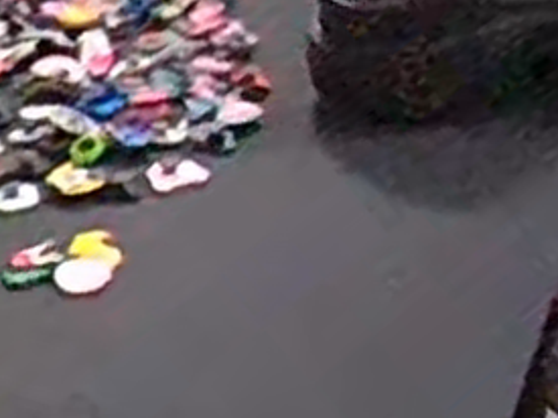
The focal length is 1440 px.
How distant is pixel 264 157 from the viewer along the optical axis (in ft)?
2.634

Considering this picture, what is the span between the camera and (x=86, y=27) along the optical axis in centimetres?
93.2

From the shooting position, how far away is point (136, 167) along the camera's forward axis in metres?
0.776

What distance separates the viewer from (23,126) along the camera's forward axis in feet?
2.702

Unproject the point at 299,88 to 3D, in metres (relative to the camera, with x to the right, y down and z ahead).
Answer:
(0.012, -0.072, 0.862)

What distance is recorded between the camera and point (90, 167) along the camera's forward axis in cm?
77.4

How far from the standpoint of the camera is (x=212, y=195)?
0.778 m

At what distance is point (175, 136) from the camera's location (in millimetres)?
814

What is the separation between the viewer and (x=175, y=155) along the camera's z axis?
0.783 m

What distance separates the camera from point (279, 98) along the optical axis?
2.788ft
